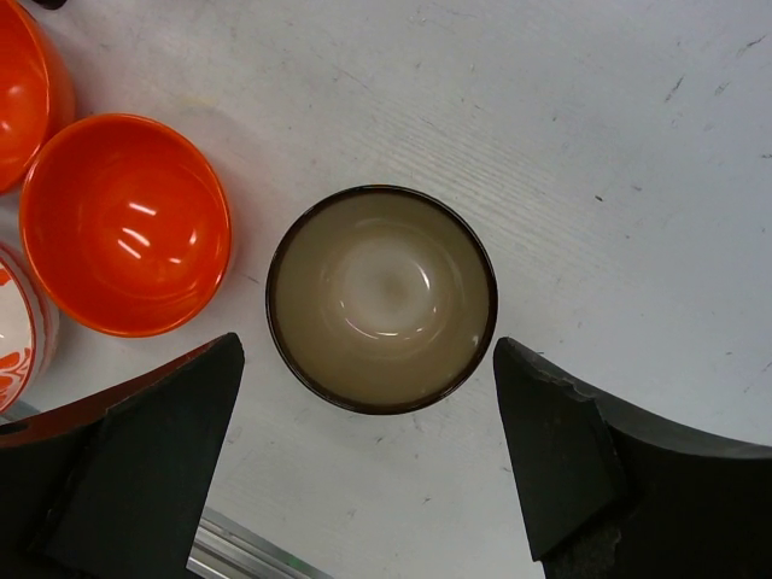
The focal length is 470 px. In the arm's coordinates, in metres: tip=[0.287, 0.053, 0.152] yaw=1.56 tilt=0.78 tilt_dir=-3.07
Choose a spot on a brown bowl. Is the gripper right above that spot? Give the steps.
Brown bowl: pixel (381, 296)
Where the gripper would land: (392, 299)
Gap right in the image ≈ -0.007 m
Gap up in the image ≈ 0.002 m
Image right, in the arm's axes = (cos(yaw), sin(yaw)) = (cos(1.56), sin(1.56)) = (0.011, 1.000)
Image up, in the arm's axes = (-sin(yaw), cos(yaw)) = (-1.000, 0.011)
Move = gap right · image right + gap up · image up = -0.007 · (0.011, 1.000) + 0.002 · (-1.000, 0.011) = (-0.002, -0.007) m
Target = tip + move = (0.287, 0.053) + (-0.002, -0.007) = (0.285, 0.046) m
Distance to move = √((-0.002)² + (-0.007)²) = 0.007 m
Lined up (within 0.02 m)? 0.007 < 0.02, so yes
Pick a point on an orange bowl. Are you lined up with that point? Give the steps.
Orange bowl: pixel (124, 217)
Where the gripper would land: (392, 299)
Gap right in the image ≈ -0.153 m
Gap up in the image ≈ 0.046 m
Image right, in the arm's axes = (cos(yaw), sin(yaw)) = (cos(1.56), sin(1.56)) = (0.011, 1.000)
Image up, in the arm's axes = (-sin(yaw), cos(yaw)) = (-1.000, 0.011)
Move = gap right · image right + gap up · image up = -0.153 · (0.011, 1.000) + 0.046 · (-1.000, 0.011) = (-0.048, -0.152) m
Target = tip + move = (0.287, 0.053) + (-0.048, -0.152) = (0.239, -0.099) m
Distance to move = √((-0.048)² + (-0.152)²) = 0.159 m
Lined up (within 0.02 m)? 0.159 ≥ 0.02, so no
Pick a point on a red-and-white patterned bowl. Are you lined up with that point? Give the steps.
Red-and-white patterned bowl: pixel (39, 331)
Where the gripper would land: (392, 299)
Gap right in the image ≈ -0.191 m
Gap up in the image ≈ -0.016 m
Image right, in the arm's axes = (cos(yaw), sin(yaw)) = (cos(1.56), sin(1.56)) = (0.011, 1.000)
Image up, in the arm's axes = (-sin(yaw), cos(yaw)) = (-1.000, 0.011)
Move = gap right · image right + gap up · image up = -0.191 · (0.011, 1.000) + (-0.016) · (-1.000, 0.011) = (0.014, -0.191) m
Target = tip + move = (0.287, 0.053) + (0.014, -0.191) = (0.301, -0.138) m
Distance to move = √(0.014² + (-0.191)²) = 0.192 m
Lined up (within 0.02 m)? 0.192 ≥ 0.02, so no
